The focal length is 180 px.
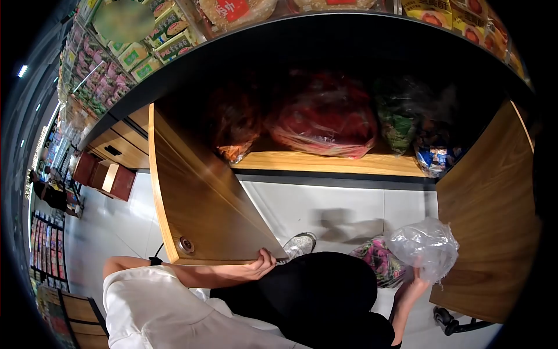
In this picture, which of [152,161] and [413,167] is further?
[413,167]

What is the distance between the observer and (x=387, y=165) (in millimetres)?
520

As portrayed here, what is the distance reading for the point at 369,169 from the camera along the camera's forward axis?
540 millimetres

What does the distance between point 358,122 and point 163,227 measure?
1.755ft

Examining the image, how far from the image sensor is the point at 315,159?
0.618 meters

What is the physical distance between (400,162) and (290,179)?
41.2 cm

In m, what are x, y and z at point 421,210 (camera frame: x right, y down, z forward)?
(0.567, 0.134, 0.509)

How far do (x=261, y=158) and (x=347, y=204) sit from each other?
1.244 feet

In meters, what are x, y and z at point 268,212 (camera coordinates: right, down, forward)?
(-0.023, 0.150, 0.724)

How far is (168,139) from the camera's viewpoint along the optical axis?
0.947ft

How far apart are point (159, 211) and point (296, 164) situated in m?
0.518

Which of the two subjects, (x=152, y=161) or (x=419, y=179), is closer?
(x=152, y=161)

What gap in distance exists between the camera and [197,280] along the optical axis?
0.881 ft

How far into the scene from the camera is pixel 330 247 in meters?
0.563

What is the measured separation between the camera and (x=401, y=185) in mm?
498

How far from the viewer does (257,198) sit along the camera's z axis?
2.543 feet

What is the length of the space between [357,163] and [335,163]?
0.253 ft

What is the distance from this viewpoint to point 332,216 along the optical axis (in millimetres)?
634

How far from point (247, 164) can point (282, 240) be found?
1.059 ft

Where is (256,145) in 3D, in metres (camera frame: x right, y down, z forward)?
(-0.076, -0.125, 0.753)
